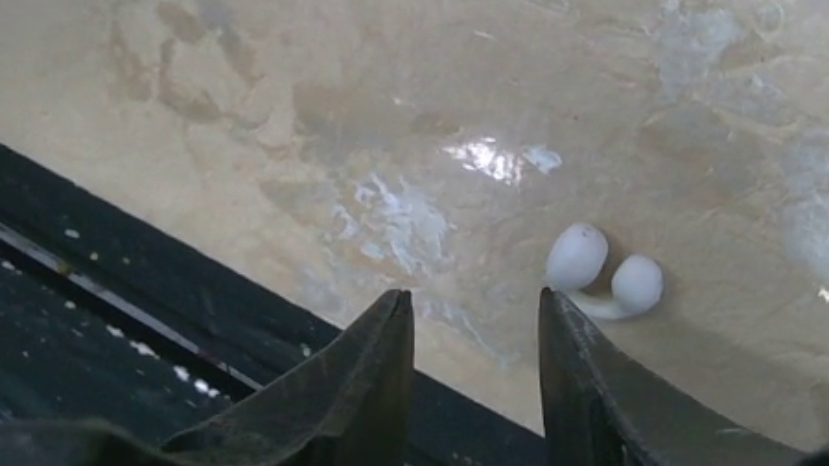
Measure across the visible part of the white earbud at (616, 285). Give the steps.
Physical size ≈ 2.8 cm
Opposite edges: (553, 248), (652, 306)
Size in pixels = √((652 - 553)² + (306 - 248)²) = 115 px
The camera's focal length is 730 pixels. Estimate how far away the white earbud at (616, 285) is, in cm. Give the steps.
Distance = focal length × physical size / size in pixels = 730 × 2.8 / 115 = 17.8 cm
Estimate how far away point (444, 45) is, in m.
0.19
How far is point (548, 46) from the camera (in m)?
0.18
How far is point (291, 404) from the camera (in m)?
0.09
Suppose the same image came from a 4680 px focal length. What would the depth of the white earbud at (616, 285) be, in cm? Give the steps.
Distance = focal length × physical size / size in pixels = 4680 × 2.8 / 115 = 113.9 cm
